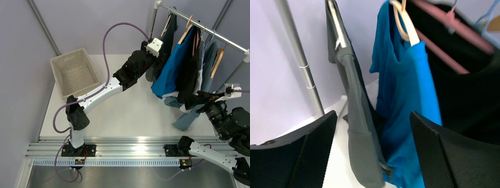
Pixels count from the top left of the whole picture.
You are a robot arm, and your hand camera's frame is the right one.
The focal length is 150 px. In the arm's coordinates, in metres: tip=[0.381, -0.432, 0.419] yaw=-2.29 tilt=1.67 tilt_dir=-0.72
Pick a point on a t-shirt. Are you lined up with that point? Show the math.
T-shirt: pixel (356, 118)
Where the gripper would land if it went straight down: (375, 165)
Offset right in the picture ≈ -0.024 m
Offset up in the picture ≈ 0.027 m
Picture right, in the arm's axes = (cos(yaw), sin(yaw)) = (cos(-2.29), sin(-2.29)) = (-0.659, -0.752)
Picture up, in the arm's axes = (-sin(yaw), cos(yaw)) = (0.752, -0.659)
Move = offset right · picture right + offset up · picture up = -0.024 · (-0.659, -0.752) + 0.027 · (0.752, -0.659) = (0.036, 0.000) m
New position = tip + move = (0.381, -0.432) + (0.036, 0.000) = (0.417, -0.432) m
Distance to move = √(0.036² + 0.000²) = 0.036 m
Lined up (within 0.02 m)? 0.036 ≥ 0.02, so no
